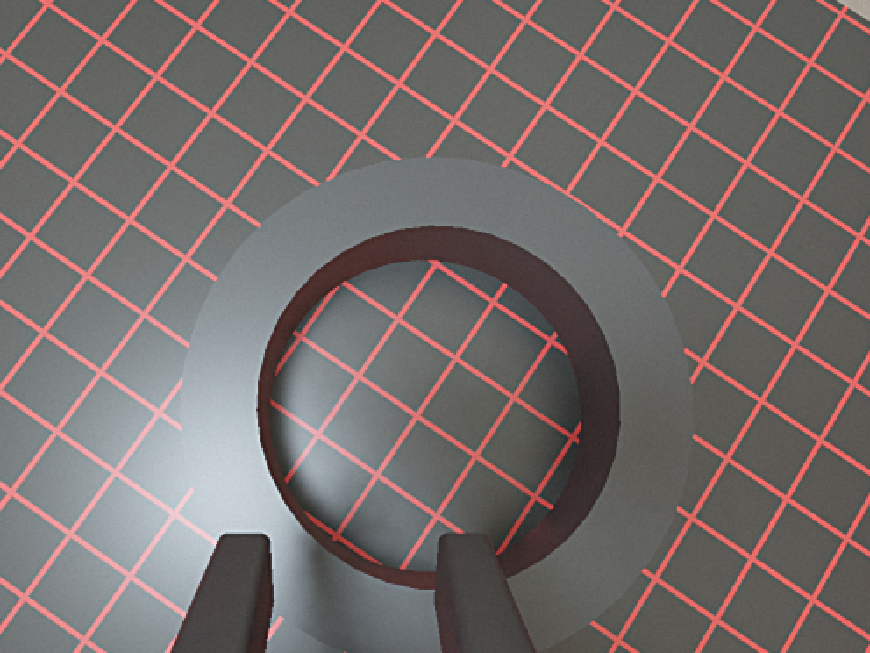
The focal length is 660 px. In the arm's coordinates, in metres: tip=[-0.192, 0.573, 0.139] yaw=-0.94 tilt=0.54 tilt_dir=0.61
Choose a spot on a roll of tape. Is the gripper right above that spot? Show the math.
Roll of tape: pixel (583, 313)
Going straight down, the gripper lands at: (351, 529)
Offset right in the image ≈ 0.051 m
Offset up in the image ≈ 0.048 m
Image right, in the arm's axes = (cos(yaw), sin(yaw)) = (cos(-0.94), sin(-0.94)) = (0.590, -0.808)
Image up, in the arm's axes = (-sin(yaw), cos(yaw)) = (0.808, 0.590)
Move = offset right × image right + offset up × image up = 0.051 × (0.590, -0.808) + 0.048 × (0.808, 0.590) = (0.069, -0.013) m
Goal = tip + move = (-0.192, 0.573) + (0.069, -0.013) = (-0.123, 0.560) m
Distance to move = √(0.069² + (-0.013)²) = 0.070 m
Lined up (within 0.02 m)? 0.070 ≥ 0.02, so no
